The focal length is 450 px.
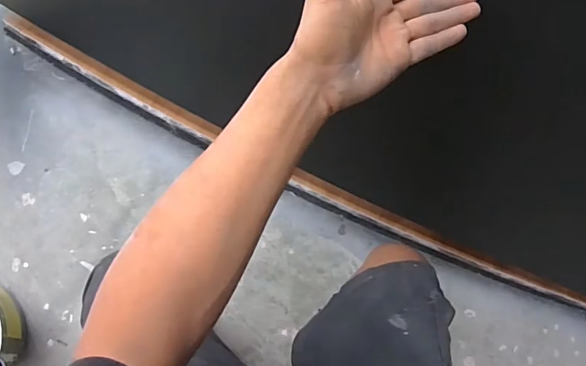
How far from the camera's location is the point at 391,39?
354mm

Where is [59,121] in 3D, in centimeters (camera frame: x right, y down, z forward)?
(-46.2, -10.2, 79.5)

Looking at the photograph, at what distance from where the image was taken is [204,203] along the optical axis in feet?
1.031

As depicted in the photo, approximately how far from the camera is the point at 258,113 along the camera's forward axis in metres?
0.328

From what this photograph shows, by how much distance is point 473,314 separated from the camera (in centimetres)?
96.8

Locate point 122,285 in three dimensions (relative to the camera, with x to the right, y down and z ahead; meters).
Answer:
(-0.120, 0.073, 0.296)

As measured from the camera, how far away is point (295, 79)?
0.326m

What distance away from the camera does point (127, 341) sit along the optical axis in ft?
0.937

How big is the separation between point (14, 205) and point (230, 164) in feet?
1.999

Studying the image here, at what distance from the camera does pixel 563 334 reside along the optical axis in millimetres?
1030

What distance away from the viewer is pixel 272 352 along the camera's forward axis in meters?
0.795

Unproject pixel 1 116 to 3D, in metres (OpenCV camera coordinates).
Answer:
(-0.579, -0.105, 0.745)

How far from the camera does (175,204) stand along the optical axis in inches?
12.45
